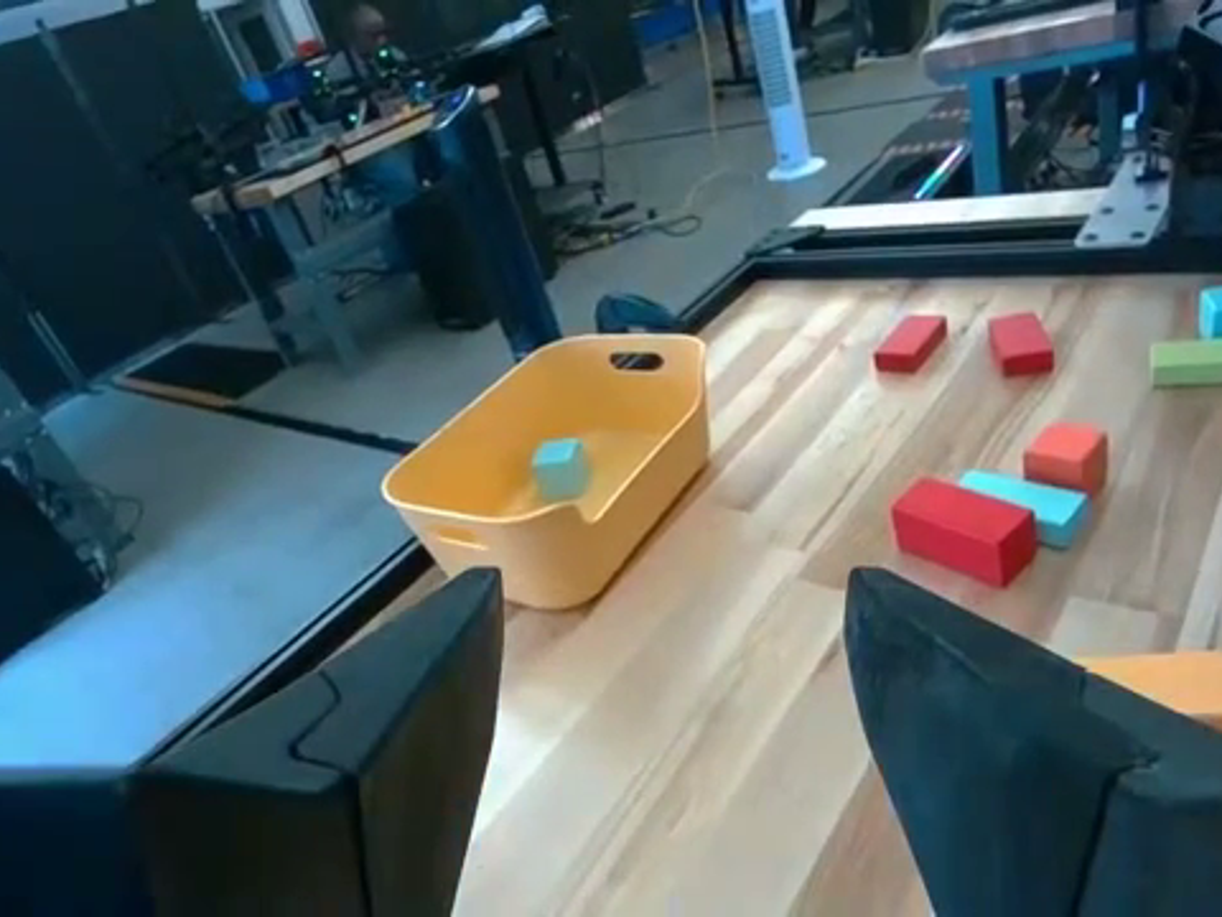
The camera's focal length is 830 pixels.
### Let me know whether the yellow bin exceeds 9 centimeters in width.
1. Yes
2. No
1

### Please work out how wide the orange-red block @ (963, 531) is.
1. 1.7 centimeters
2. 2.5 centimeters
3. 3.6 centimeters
3

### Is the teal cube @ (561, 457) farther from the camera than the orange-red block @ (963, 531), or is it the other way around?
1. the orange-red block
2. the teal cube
2

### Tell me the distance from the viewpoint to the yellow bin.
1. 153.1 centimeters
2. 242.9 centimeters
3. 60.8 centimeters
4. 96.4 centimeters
3

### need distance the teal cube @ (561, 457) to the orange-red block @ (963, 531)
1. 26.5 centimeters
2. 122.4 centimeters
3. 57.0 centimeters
1

